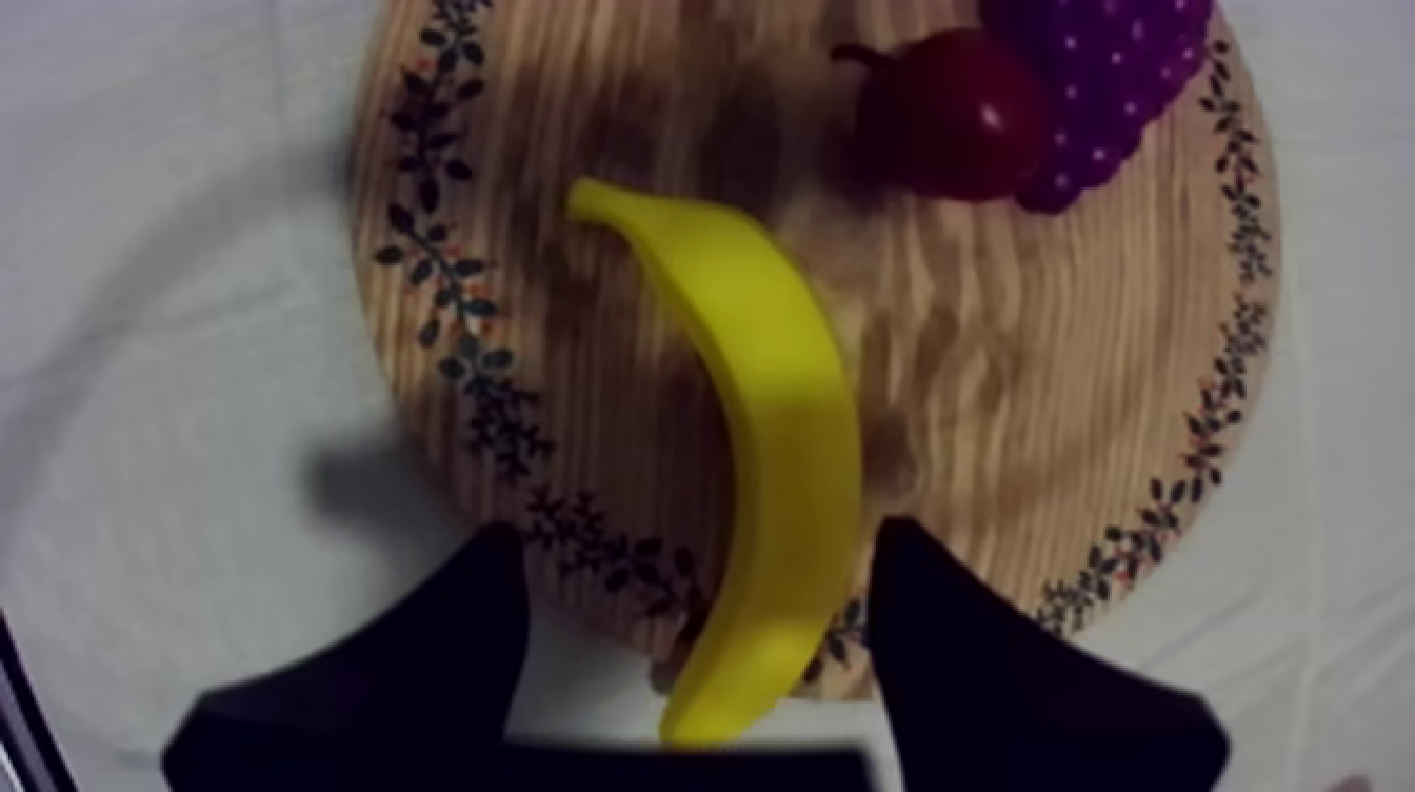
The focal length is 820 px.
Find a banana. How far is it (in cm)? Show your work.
Location: (784, 401)
Edges: (693, 201), (781, 699)
Span in the image = sqrt((781 - 693)^2 + (699 - 201)^2) = 506 px
Physical span ≈ 12.3 cm
Distance from the camera = focal length * physical span / span in the image = 820 * 12.3 / 506 = 19.9 cm
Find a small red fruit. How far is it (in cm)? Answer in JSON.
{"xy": [961, 119], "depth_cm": 18.9}
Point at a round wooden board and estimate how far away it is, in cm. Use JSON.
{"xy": [1013, 401], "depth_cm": 23.5}
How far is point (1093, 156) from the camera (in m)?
0.209
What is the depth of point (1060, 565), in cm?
23.6
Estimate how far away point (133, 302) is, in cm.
18.3
